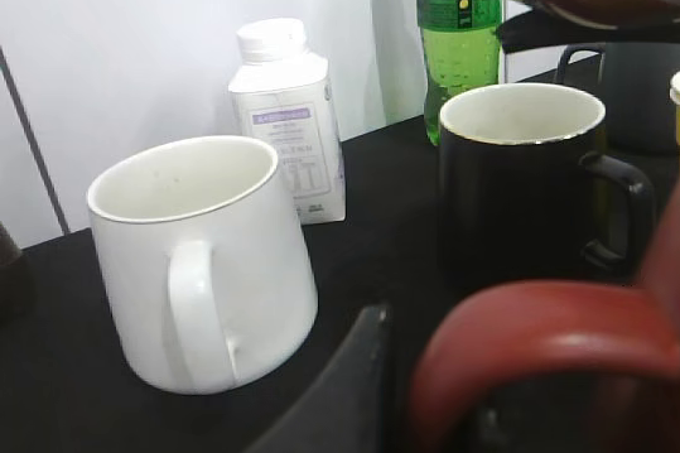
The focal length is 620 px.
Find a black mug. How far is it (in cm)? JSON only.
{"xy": [520, 168], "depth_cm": 27.7}
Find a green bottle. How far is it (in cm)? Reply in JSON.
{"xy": [458, 9], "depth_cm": 42.7}
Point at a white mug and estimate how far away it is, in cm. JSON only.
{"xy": [203, 255], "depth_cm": 22.9}
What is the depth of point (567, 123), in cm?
31.7
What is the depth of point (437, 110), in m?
0.463
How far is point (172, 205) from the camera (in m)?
0.299
